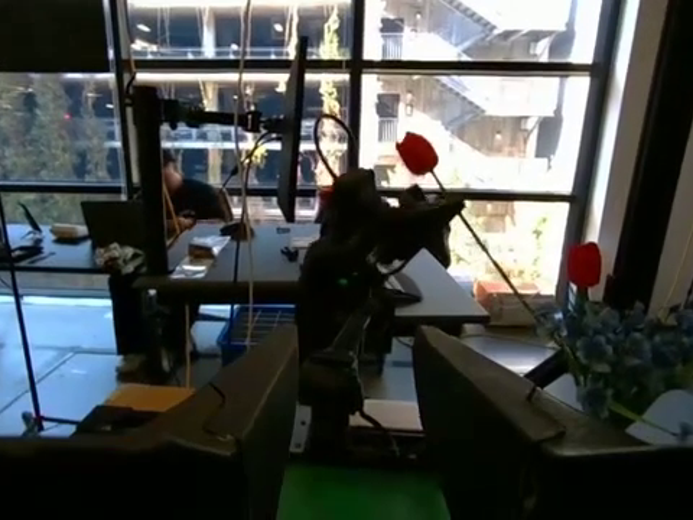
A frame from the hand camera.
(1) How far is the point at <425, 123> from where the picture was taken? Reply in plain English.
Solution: Approximately 11.0 ft.
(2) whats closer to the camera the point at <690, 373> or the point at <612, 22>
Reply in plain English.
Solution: the point at <690, 373>
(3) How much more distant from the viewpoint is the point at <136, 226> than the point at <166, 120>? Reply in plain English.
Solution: Depth difference is 3.3 ft.
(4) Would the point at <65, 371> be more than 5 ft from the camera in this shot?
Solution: yes
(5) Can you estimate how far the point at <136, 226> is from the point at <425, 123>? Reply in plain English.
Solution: Straight line: 7.1 ft.
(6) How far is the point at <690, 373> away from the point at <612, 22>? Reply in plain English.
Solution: The distance is about 11.2 ft.
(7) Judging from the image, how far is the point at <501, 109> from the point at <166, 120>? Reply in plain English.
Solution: That's roughly 9.3 ft.
